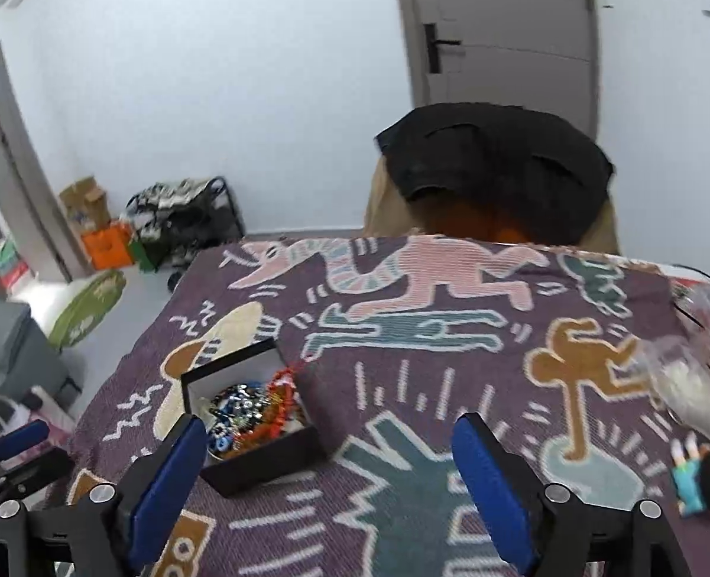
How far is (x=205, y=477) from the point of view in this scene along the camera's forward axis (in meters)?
0.245

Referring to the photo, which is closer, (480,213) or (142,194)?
(480,213)

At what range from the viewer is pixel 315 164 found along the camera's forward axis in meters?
1.780

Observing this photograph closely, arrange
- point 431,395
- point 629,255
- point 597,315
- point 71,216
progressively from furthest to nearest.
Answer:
point 71,216 → point 629,255 → point 597,315 → point 431,395

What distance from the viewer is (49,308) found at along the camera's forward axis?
6.757 feet

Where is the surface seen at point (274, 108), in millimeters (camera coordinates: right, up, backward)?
(-377, 895, -1610)

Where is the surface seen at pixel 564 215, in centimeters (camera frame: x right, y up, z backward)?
(39.5, 14.4, -59.6)

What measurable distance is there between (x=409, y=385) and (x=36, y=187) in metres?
2.869

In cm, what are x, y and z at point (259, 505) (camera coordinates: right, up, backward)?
(-8.1, -18.7, -26.8)

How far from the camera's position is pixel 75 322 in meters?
1.838

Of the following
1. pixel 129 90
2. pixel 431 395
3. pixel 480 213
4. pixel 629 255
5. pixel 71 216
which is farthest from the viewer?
pixel 71 216

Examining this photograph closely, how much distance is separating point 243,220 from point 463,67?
1469 millimetres

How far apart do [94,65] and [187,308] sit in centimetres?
212.6

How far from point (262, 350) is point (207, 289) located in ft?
0.773

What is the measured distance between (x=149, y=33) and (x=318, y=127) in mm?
1112

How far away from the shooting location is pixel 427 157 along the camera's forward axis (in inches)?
25.64

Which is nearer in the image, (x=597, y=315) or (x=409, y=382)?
(x=409, y=382)

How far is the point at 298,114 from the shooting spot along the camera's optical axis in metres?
1.619

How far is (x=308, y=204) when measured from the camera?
1935mm

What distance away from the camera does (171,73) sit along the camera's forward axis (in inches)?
59.48

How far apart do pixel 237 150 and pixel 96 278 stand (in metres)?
1.543

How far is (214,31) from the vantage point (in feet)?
4.465
